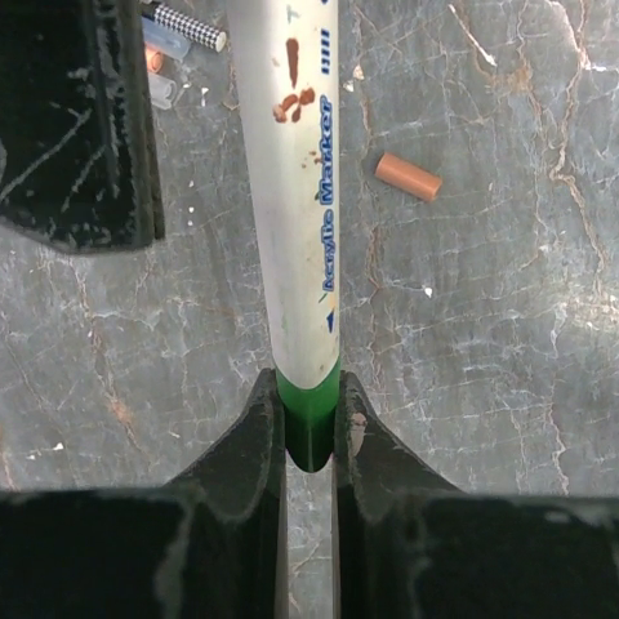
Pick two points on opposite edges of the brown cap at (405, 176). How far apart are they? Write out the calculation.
Physical size ≈ 3.1 cm
Opposite edges: (378, 163), (437, 192)
Size in the image = sqrt((437 - 378)^2 + (192 - 163)^2) = 66 px
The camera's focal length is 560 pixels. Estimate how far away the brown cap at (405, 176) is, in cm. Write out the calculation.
Distance from the camera = focal length * physical size / size in the image = 560 * 3.1 / 66 = 26.3 cm
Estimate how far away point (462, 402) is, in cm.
29.3
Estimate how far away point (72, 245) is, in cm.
7.0
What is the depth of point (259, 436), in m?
0.097
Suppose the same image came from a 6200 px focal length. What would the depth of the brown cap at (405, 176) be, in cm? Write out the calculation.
Distance from the camera = focal length * physical size / size in the image = 6200 * 3.1 / 66 = 291.2 cm
